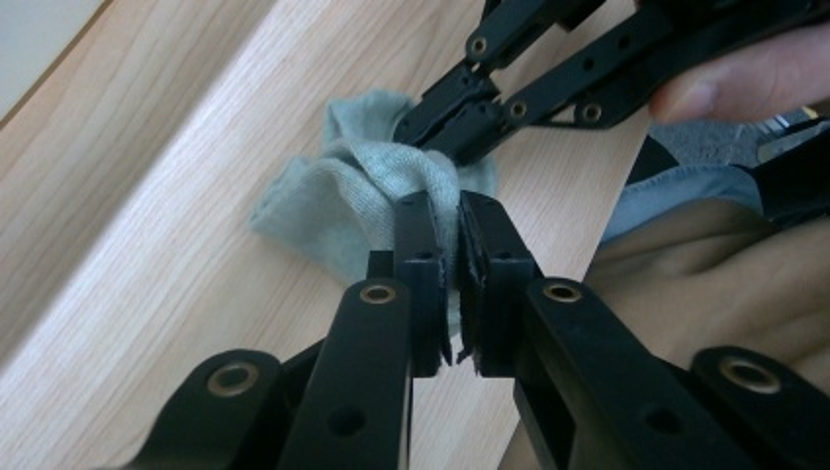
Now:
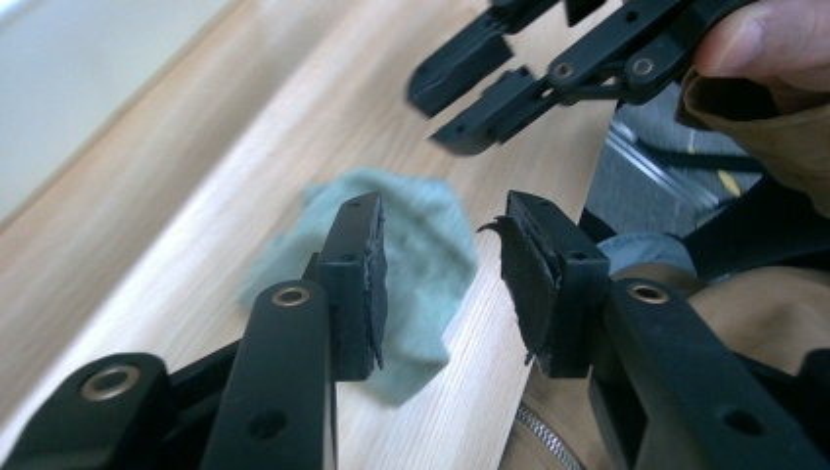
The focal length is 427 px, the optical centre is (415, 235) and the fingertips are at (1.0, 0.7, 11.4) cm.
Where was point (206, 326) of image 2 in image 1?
[218, 254]
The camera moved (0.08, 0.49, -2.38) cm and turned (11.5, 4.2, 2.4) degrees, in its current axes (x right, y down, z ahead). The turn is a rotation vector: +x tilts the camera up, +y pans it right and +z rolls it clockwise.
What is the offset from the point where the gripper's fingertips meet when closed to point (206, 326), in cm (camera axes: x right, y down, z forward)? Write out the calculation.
Match in image 1: (218, 254)
Lens distortion: small
Without the rotation = (218, 254) rotated by (-11.5, -4.2, -2.4) degrees = (174, 354)
Disparity in x = 174 − 206 = -32 px
Pixels from centre = 174 − 415 = -241 px
Depth = (focal length × move right − pixels from centre × move ahead) ÷ disparity = (427 × 0.08 − (-241) × (-2.38)) ÷ (-32) = (34.16 − 573.58) ÷ (-32) = -539.42 ÷ (-32) = 16.9 cm
Right of the camera = (x − centre x) × depth ÷ focal length = (206 − 415) × 16.9 ÷ 427 = -8.3 cm
Down from the camera = (y − centre y) × depth ÷ focal length = (326 − 235) × 16.9 ÷ 427 = 3.6 cm
Offset = (right, down, depth) − fingertips = (-8.3, 3.6, 16.9) − (1.0, 0.7, 11.4) = (-9.3, 2.9, 5.5) cm
If I closed now, would that point be between the fingertips? no
